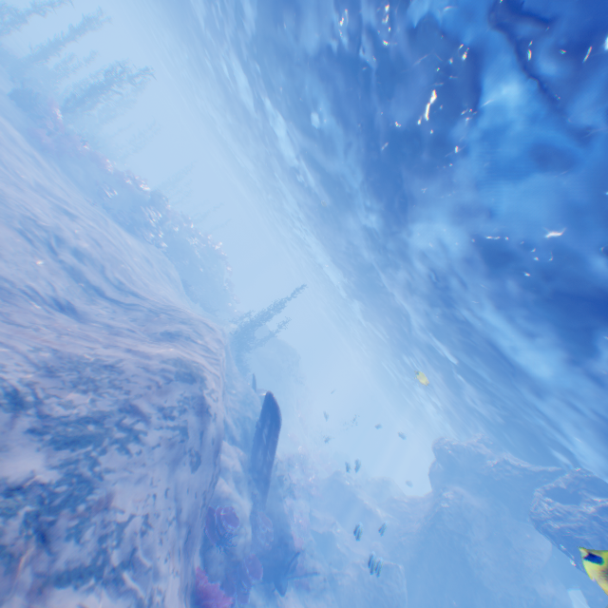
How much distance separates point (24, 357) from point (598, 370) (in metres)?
14.5

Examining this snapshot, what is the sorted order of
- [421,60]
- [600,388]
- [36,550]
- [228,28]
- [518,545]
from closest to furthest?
[36,550]
[421,60]
[600,388]
[518,545]
[228,28]

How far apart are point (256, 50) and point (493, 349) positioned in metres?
18.6

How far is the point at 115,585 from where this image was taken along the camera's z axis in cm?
445

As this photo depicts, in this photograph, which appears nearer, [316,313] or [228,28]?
[228,28]

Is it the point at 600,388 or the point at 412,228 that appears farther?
the point at 412,228

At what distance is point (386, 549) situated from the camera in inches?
757

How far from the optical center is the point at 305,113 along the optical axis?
15.2 metres

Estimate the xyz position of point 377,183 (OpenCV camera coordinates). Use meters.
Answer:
(3.24, -5.28, 13.37)

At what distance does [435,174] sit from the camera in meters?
9.91

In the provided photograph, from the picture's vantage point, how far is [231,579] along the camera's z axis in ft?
30.8

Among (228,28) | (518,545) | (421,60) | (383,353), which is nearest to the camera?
(421,60)

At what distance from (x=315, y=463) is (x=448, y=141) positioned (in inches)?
1164

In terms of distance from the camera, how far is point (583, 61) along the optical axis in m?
5.18

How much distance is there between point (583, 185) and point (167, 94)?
7994cm

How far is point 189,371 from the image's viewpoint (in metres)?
7.82

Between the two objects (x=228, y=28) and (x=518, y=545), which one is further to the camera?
(x=228, y=28)

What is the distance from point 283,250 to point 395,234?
42.6 metres

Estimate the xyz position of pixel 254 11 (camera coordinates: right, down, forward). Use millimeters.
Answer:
(-2217, -12988, 13516)

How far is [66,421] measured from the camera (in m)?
5.24

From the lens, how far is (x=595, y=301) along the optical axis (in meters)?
7.75

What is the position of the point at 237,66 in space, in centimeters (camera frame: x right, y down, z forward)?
(-420, -1507, 1933)

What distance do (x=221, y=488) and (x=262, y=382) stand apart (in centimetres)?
2076
